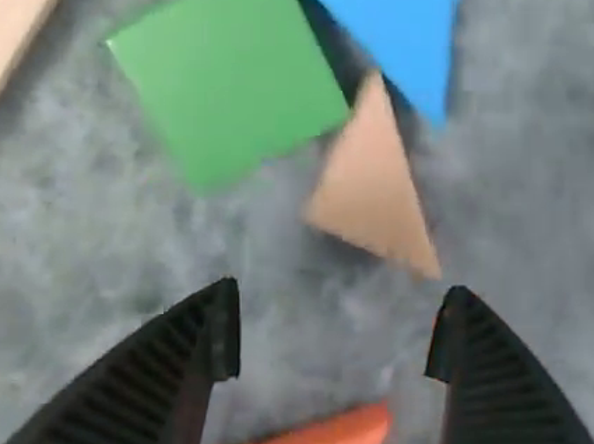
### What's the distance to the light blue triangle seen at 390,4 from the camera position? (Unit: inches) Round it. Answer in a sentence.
From where the picture was taken, the light blue triangle seen at 390,4 is about 5 in away.

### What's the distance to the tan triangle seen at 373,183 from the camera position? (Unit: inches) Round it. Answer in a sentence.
From where the picture was taken, the tan triangle seen at 373,183 is about 6 in away.

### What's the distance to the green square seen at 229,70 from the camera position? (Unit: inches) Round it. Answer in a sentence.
From where the picture was taken, the green square seen at 229,70 is about 5 in away.

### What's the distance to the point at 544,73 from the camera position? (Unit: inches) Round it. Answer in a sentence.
From where the picture was taken, the point at 544,73 is about 6 in away.

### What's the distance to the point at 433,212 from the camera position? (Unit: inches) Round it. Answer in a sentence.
From where the picture was taken, the point at 433,212 is about 6 in away.

